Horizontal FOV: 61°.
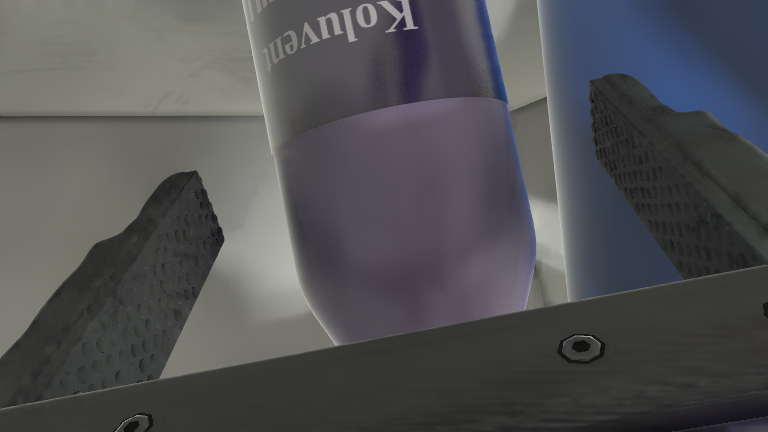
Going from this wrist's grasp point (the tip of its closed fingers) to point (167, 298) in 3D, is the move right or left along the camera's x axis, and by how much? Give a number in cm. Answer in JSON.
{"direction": "left", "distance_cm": 5.4}

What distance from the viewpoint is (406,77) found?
0.150m

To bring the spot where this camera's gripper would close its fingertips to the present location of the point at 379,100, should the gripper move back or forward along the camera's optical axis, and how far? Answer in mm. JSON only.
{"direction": "back", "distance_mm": 36}

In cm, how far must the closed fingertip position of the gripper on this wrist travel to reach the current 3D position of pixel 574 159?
15.5

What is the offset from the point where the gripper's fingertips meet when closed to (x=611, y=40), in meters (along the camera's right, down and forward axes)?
(0.096, -0.062, 0.099)

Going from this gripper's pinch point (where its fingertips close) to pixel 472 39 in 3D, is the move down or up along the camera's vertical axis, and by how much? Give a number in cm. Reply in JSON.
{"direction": "up", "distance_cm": 2.9}

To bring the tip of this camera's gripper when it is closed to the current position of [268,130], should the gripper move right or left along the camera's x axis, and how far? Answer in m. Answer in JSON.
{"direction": "left", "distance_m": 0.034}

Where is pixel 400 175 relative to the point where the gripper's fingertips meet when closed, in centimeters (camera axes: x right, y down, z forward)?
(0.1, 0.5, -3.7)

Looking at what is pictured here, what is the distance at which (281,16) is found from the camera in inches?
6.24

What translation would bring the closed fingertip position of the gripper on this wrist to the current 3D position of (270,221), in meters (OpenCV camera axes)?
(-0.093, 0.019, 0.329)

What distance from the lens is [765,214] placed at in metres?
0.098

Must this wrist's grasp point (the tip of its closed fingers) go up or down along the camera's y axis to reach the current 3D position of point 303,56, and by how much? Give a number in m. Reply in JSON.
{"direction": "up", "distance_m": 0.023}

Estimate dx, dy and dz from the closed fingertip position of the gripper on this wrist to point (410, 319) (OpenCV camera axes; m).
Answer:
(0.003, 0.039, -0.035)

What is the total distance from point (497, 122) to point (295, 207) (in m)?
0.055

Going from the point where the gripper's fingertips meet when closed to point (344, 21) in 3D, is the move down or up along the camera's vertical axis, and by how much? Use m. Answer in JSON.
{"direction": "up", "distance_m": 0.031}

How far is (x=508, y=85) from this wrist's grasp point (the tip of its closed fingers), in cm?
44.0

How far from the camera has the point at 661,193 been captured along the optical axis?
129mm

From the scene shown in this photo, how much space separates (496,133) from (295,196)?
5.2cm

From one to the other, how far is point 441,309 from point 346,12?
0.072 metres

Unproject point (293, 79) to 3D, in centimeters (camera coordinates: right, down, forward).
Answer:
(-2.2, -3.3, 15.7)
